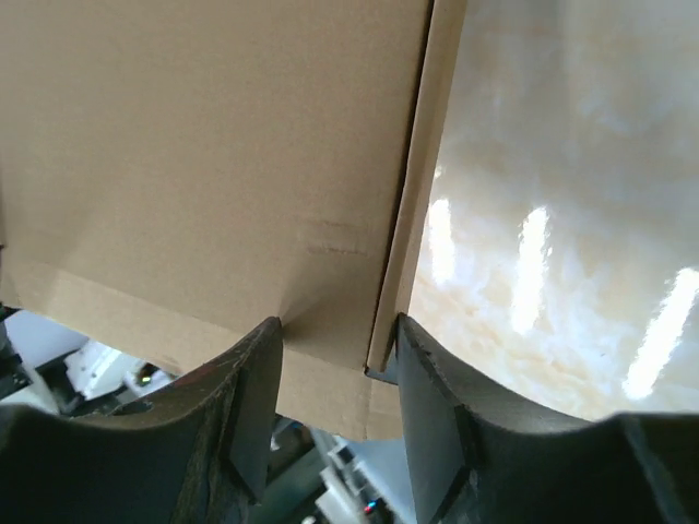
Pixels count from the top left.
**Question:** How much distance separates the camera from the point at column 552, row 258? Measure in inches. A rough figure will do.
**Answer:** 7

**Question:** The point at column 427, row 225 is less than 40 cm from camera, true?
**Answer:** Yes.

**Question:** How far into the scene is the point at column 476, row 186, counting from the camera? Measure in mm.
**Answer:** 191

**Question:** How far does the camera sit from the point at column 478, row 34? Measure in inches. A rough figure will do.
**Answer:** 6

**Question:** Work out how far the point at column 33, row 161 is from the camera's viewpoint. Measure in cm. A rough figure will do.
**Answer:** 20

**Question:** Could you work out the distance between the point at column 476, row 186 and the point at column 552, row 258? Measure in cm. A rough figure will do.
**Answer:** 4

